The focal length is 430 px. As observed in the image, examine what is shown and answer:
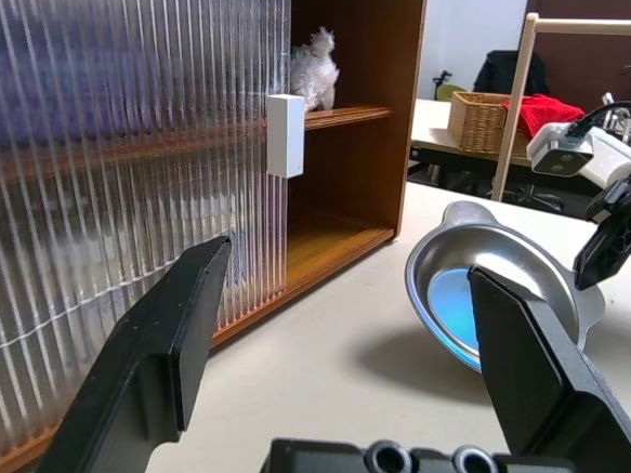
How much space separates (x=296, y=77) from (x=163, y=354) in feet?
1.11

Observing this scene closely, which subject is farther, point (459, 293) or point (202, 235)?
point (459, 293)

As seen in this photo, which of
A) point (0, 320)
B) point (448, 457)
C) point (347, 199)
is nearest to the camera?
point (448, 457)

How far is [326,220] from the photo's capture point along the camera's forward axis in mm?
529

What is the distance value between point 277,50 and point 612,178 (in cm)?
29.7

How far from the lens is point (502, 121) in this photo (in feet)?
3.36

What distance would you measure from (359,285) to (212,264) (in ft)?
1.12

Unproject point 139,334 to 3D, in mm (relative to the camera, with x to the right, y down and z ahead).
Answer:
(-29, 16, 71)

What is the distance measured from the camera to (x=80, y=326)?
0.23m

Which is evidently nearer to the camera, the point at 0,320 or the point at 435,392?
the point at 0,320

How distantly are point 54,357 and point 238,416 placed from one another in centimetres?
11.1

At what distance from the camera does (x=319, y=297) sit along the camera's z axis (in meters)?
0.40

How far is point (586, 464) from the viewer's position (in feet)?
0.23

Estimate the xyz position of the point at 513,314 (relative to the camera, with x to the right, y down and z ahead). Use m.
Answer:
(0.042, 0.016, 0.088)

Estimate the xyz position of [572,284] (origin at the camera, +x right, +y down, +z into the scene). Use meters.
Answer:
(0.211, 0.039, 0.343)

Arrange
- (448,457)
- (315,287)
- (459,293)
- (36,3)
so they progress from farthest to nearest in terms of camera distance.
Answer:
(315,287) → (459,293) → (36,3) → (448,457)

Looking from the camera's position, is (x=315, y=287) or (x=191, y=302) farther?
(x=315, y=287)

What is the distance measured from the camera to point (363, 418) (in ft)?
0.90

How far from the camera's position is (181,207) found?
261mm

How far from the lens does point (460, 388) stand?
30.0 cm

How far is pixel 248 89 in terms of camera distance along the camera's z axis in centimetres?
27.8

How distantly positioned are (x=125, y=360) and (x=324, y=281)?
36.3 centimetres

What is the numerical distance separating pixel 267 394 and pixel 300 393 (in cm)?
2.2
